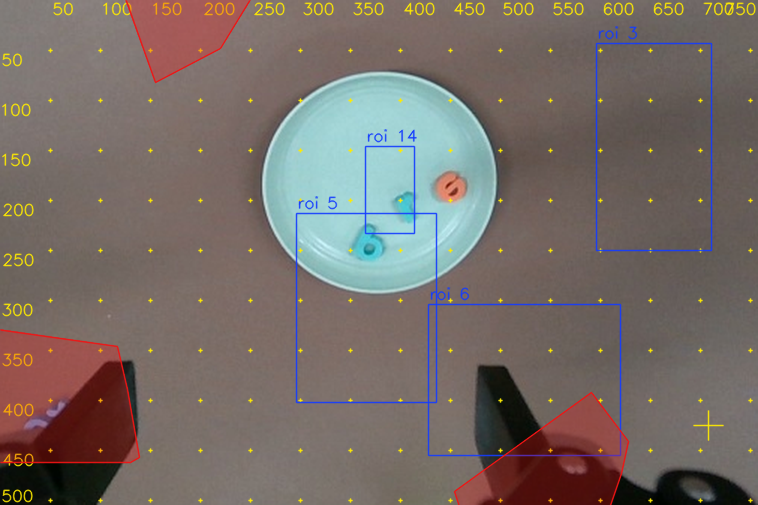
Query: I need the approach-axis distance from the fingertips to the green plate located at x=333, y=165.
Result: Around 349 mm to go.
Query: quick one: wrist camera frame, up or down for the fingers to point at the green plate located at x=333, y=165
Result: Up in the wrist-cam view.
